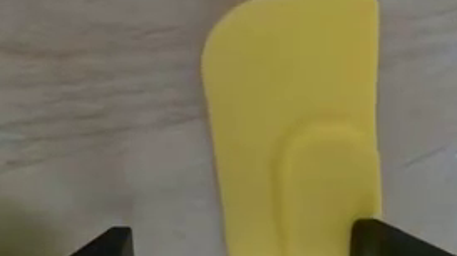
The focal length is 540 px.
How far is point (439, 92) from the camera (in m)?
0.084
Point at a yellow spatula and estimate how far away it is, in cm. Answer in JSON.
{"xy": [292, 49], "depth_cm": 7.8}
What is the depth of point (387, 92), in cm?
8.2
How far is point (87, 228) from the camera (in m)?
0.094
